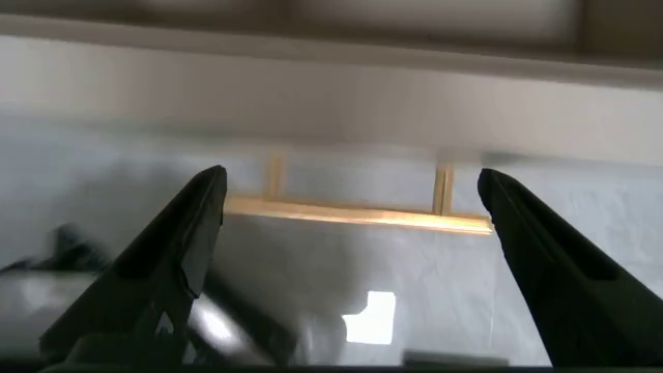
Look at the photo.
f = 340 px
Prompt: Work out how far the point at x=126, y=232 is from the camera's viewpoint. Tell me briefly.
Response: The depth of the point at x=126, y=232 is 27.4 cm.

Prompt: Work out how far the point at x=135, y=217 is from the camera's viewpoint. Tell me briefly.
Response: The depth of the point at x=135, y=217 is 26.8 cm.

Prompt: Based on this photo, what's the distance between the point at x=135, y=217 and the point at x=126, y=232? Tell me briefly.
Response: The estimated distance from the point at x=126, y=232 to the point at x=135, y=217 is 1.7 cm.

